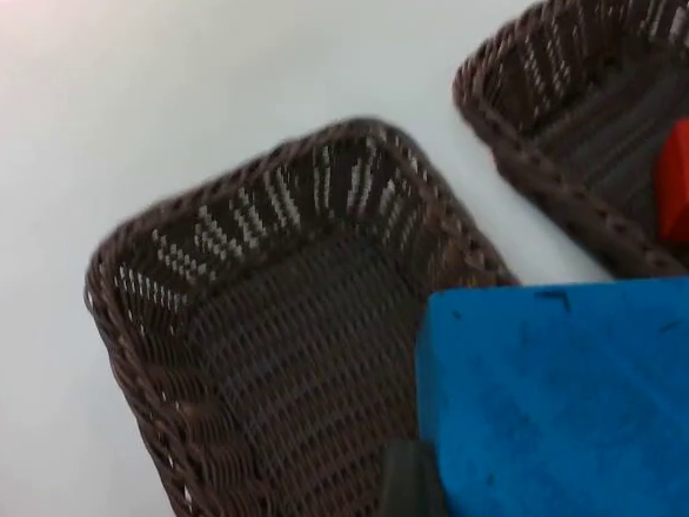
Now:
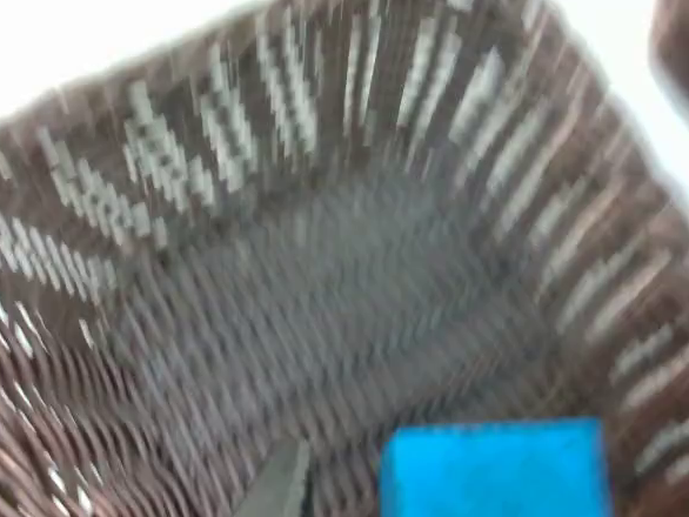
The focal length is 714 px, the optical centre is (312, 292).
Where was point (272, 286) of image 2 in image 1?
[281, 304]
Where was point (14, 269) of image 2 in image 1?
[138, 299]
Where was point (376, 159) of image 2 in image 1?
[338, 228]
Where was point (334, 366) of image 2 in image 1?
[318, 347]
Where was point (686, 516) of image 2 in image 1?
hidden
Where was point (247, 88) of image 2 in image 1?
[261, 196]
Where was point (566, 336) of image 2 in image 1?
hidden
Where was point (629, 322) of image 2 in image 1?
hidden
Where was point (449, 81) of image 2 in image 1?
[374, 184]
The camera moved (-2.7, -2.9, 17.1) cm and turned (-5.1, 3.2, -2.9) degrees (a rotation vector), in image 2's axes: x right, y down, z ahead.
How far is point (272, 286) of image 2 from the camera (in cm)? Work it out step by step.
In image 1: (281, 304)
Lens distortion: small
Corrected for the turn = (281, 304) rotated by (5.1, -3.2, 2.9) degrees = (242, 238)
Disparity in y = 238 − 286 = -48 px
Pixels from centre = 238 − 292 = -54 px
Depth = (focal length × move down − pixels from centre × move ahead) / disparity = (714 × (-2.9) − (-54) × 17.1) / (-48) = (-2070.6 − (-923.4)) / (-48) = -1147.2 / (-48) = 23.9 cm
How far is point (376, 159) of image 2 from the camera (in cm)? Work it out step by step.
In image 1: (338, 228)
Lens distortion: small
Corrected for the turn = (338, 228) rotated by (5.1, -3.2, 2.9) degrees = (303, 164)
Disparity in x = 303 − 376 = -73 px
Pixels from centre = 303 − 312 = -9 px
Depth = (focal length × move right − pixels from centre × move ahead) / disparity = (714 × (-2.7) − (-9) × 17.1) / (-73) = (-1927.8 − (-153.9)) / (-73) = -1773.9 / (-73) = 24.3 cm
